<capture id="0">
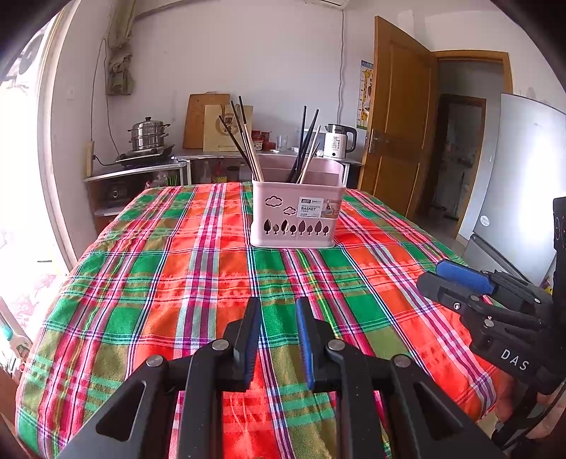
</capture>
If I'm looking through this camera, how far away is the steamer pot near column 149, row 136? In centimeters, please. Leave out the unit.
105.6

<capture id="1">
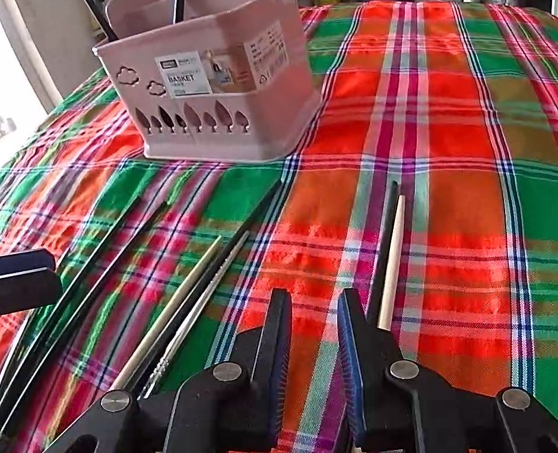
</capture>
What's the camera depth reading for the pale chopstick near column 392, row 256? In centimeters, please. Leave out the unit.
17.3

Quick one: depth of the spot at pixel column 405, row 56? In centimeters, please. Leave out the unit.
32.0

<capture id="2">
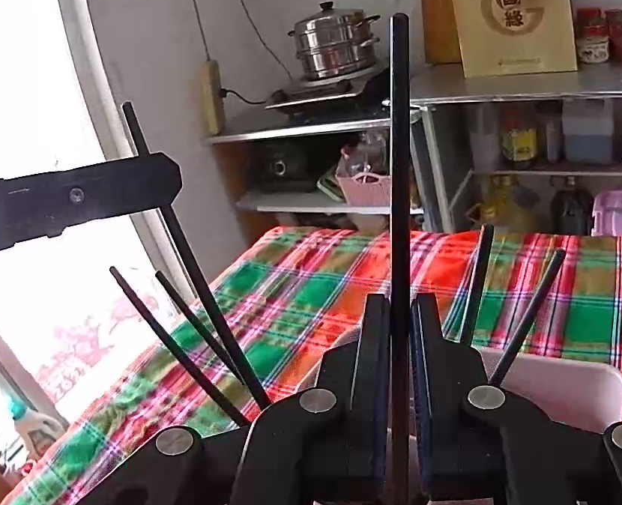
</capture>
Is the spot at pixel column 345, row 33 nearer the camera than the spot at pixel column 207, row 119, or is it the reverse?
spot at pixel column 345, row 33

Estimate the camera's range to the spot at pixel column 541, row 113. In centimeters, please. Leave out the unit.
120.5

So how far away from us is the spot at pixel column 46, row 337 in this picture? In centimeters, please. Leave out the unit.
191.8

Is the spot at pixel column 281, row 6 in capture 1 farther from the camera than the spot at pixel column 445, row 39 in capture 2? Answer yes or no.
no

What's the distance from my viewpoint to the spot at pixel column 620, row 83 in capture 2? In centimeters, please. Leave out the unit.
81.3

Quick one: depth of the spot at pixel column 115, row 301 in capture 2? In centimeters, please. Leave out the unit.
205.4

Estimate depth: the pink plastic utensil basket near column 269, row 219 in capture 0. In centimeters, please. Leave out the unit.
34.0

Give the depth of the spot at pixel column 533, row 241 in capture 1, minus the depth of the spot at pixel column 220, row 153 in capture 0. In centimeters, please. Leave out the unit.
-104.3

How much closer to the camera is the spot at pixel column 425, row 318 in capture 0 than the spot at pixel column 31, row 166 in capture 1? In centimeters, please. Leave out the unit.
14.7

